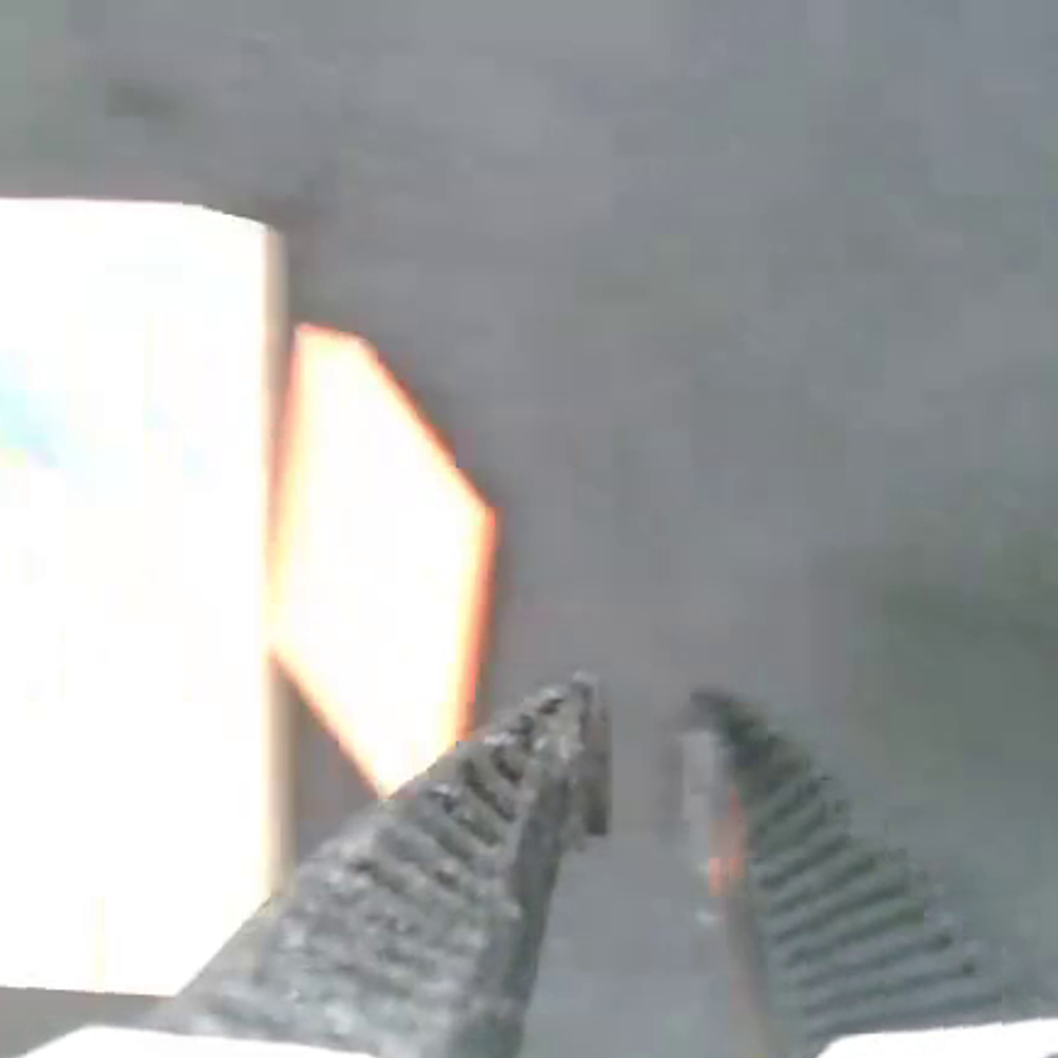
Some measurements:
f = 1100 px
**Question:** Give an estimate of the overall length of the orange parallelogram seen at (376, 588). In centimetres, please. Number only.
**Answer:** 6.4

